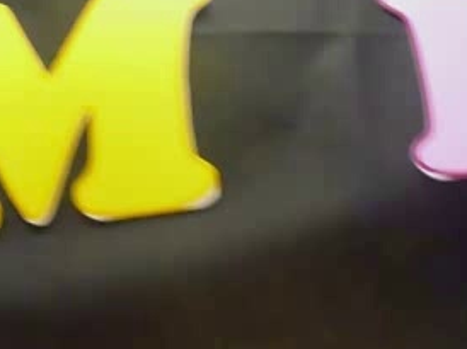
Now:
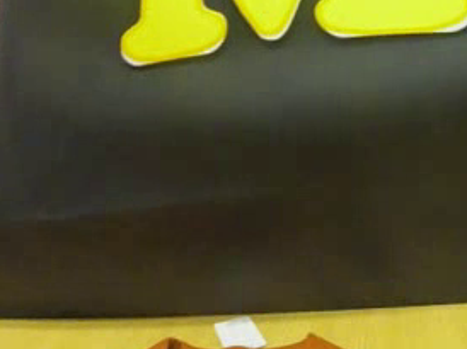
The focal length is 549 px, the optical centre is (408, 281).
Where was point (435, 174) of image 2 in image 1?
[201, 340]
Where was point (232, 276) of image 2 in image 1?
out of view
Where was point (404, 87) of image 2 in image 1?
[160, 258]
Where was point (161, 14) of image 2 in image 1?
out of view
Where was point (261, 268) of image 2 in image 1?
out of view
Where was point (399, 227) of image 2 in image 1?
out of view
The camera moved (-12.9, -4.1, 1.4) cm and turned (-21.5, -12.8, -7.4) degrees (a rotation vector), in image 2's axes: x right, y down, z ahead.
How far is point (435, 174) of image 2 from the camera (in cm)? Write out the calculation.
In image 1: (201, 340)
Lens distortion: too large to triangulate
Depth by eye ≈ 62.7 cm
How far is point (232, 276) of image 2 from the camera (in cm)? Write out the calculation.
In image 1: out of view, so can't triangulate
Depth by eye ≈ 68.6 cm
